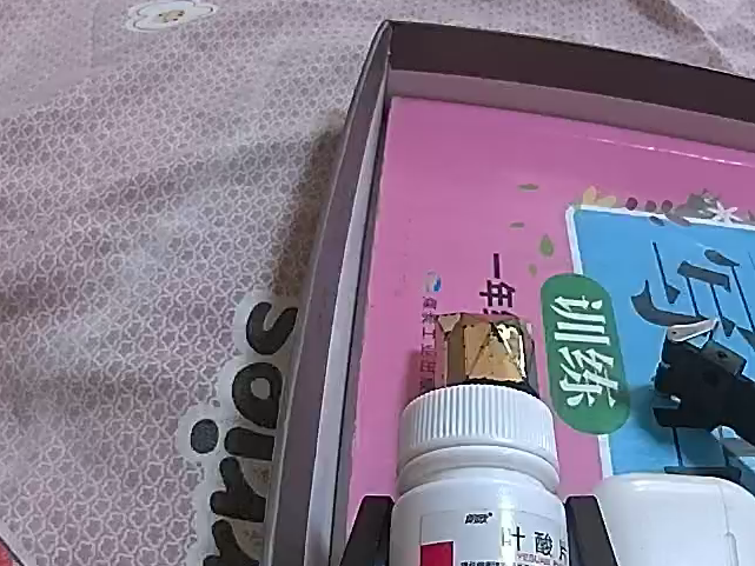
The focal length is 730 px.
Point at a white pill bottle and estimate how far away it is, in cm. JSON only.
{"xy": [475, 552], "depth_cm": 9.8}
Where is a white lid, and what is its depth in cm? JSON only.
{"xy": [455, 414], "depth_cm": 11.1}
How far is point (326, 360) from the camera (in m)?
0.150
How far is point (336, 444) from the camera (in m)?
0.150
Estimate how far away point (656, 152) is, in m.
0.249
